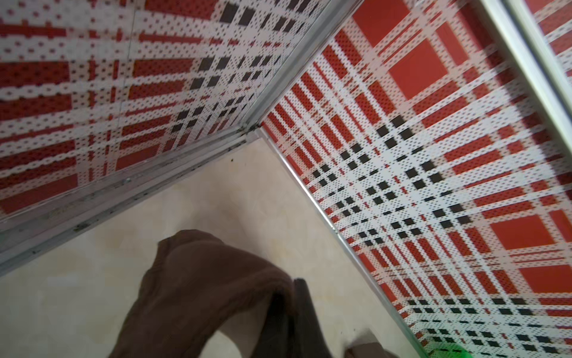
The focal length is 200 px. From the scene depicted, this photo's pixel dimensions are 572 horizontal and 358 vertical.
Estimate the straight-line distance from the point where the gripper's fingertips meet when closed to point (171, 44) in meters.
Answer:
0.238

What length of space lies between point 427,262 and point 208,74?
64.5 cm

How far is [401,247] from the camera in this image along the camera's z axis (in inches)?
21.71

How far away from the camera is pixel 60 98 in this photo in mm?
171

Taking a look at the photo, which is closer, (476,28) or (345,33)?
(476,28)

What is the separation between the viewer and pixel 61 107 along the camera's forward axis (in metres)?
0.179

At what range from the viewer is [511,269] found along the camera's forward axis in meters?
0.437

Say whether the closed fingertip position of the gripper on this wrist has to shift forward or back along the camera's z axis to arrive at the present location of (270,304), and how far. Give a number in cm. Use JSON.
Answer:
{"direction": "back", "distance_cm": 1.8}

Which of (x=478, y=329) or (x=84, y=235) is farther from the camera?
(x=478, y=329)

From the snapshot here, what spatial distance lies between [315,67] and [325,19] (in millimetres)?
88

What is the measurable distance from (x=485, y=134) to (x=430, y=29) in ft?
0.646

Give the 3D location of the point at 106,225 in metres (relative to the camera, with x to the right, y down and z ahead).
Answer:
(-0.237, 0.059, 0.260)

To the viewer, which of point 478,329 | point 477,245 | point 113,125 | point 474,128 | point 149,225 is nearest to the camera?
point 113,125

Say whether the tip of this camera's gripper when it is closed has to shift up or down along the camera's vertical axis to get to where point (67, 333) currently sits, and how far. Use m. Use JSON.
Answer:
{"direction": "down", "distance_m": 0.100}

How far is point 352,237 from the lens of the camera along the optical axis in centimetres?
61.9

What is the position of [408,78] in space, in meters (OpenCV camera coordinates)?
(0.222, -0.172, 0.375)

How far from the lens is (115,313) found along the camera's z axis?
0.766 feet

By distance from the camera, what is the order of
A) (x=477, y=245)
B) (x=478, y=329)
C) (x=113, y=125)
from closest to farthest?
(x=113, y=125), (x=477, y=245), (x=478, y=329)

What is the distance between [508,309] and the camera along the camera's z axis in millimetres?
480

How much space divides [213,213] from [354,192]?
0.365 m

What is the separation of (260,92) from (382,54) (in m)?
0.269

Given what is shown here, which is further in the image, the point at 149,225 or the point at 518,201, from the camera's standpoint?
the point at 518,201

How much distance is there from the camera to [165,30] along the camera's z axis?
0.186 meters

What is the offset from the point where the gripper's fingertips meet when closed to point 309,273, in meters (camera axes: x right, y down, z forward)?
(0.044, 0.149, 0.350)

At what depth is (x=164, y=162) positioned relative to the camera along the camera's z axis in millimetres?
389

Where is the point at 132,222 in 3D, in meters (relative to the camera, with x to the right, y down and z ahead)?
(-0.218, 0.059, 0.280)

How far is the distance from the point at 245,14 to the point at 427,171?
435 mm
